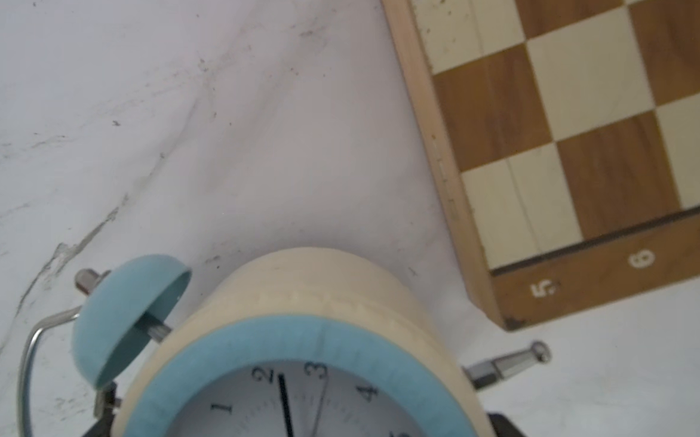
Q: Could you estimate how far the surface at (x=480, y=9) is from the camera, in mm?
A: 113 mm.
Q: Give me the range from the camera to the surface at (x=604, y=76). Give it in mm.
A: 117 mm.
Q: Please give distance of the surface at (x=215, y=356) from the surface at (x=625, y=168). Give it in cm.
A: 11 cm.
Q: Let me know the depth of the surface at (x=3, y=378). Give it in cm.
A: 14 cm.
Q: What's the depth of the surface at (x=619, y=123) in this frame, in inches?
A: 5 in.
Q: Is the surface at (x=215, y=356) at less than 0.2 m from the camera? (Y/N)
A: Y.
